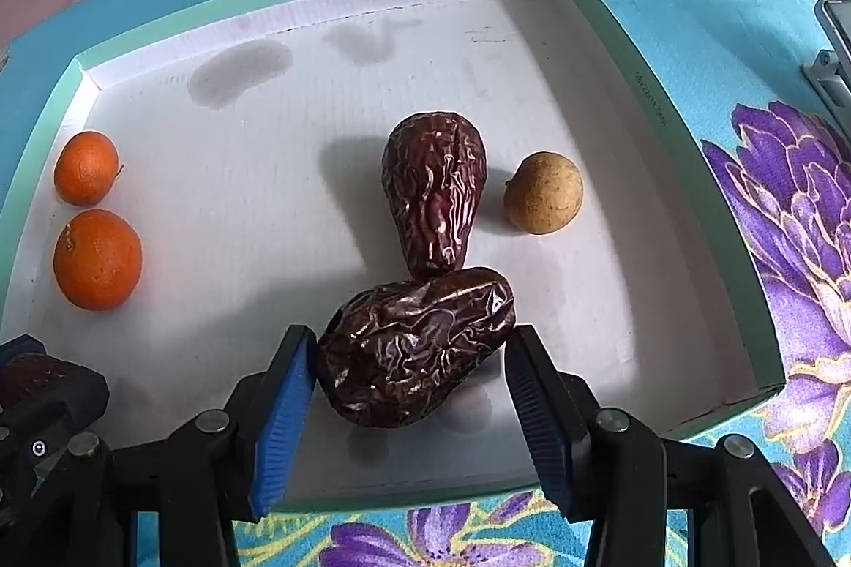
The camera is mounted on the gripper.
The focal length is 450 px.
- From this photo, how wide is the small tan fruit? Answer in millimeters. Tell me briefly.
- About 26 mm across.
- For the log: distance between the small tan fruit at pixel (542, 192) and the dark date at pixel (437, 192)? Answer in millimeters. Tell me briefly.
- About 32 mm apart.
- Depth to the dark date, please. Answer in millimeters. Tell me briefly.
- Its depth is about 134 mm.
